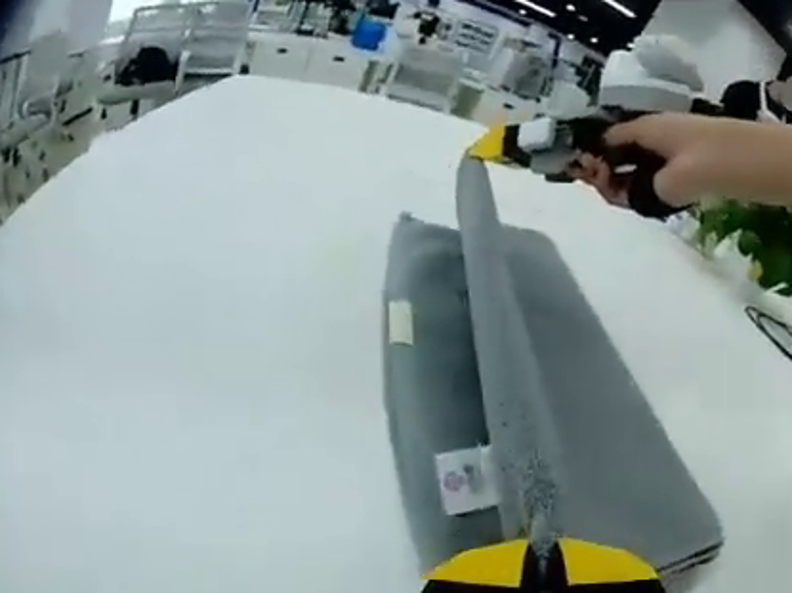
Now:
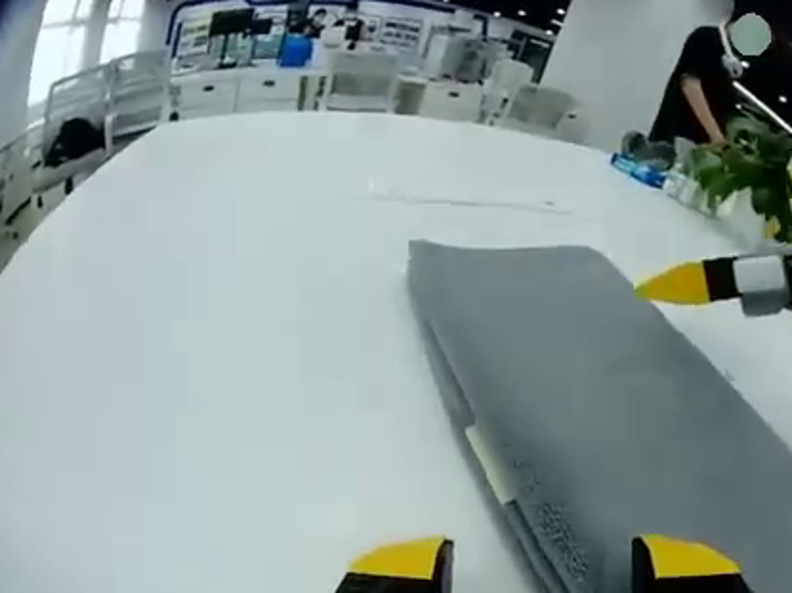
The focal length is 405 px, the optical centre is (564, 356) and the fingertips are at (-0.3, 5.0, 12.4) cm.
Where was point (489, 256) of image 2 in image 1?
[456, 231]
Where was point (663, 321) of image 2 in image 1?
[584, 304]
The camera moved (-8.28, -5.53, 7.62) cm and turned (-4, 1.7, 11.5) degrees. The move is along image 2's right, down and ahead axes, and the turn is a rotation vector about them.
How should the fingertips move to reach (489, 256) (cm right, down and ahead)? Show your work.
Match in image 1: (456, 231)
Lens distortion: too large to triangulate
Estimated depth ≈ 31.9 cm
Right of the camera ≈ -6.1 cm
Down from the camera ≈ -8.1 cm
Offset = (right, down, depth) - fingertips = (-6.1, -8.1, 31.9) - (-0.3, 5.0, 12.4) = (-5.8, -13.1, 19.5) cm
Between the fingers? no
